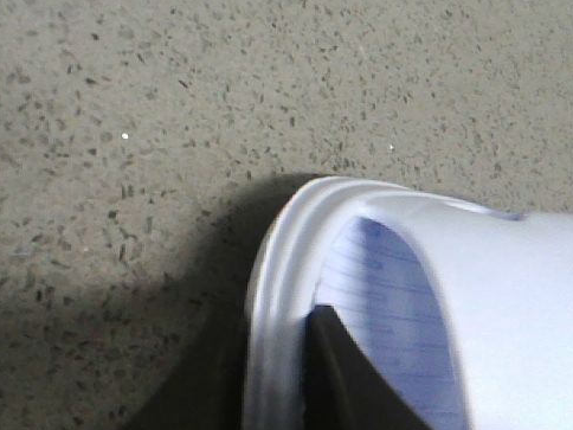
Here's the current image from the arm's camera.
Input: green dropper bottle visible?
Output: No.
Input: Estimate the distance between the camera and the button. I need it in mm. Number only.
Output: Not found.
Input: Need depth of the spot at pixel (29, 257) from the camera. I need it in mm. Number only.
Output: 119
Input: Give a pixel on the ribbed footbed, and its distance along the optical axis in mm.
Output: (392, 323), 139 millimeters
